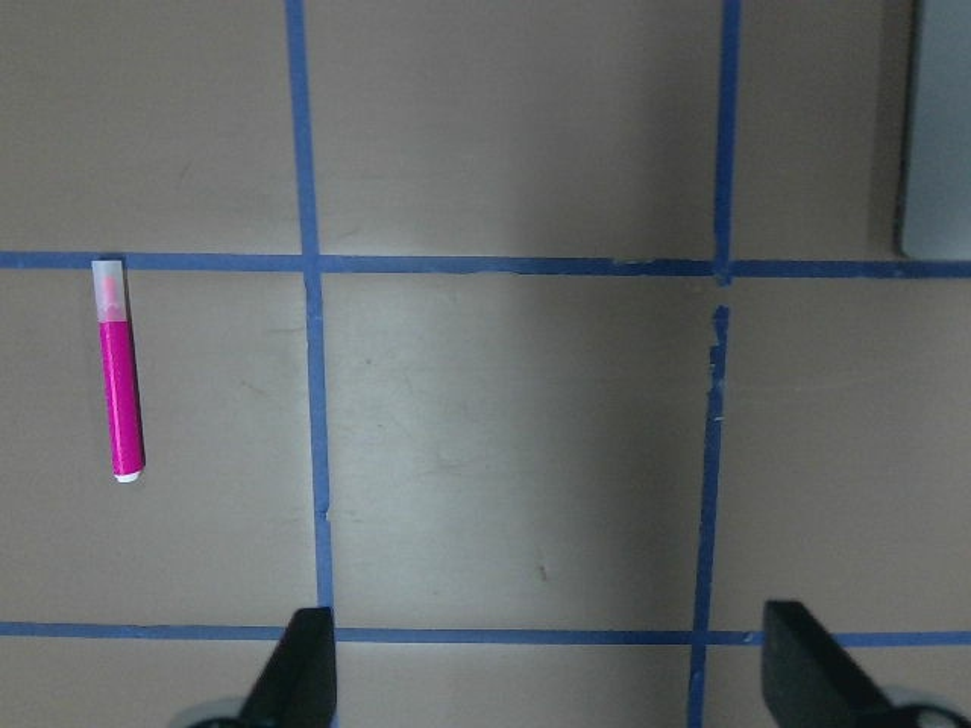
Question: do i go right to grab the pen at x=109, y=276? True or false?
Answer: False

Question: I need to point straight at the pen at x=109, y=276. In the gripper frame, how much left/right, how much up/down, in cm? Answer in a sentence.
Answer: Move 23.6 centimetres to the left and 8.1 centimetres up.

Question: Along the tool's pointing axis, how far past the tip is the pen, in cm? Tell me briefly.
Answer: Looks like 25.9 centimetres.

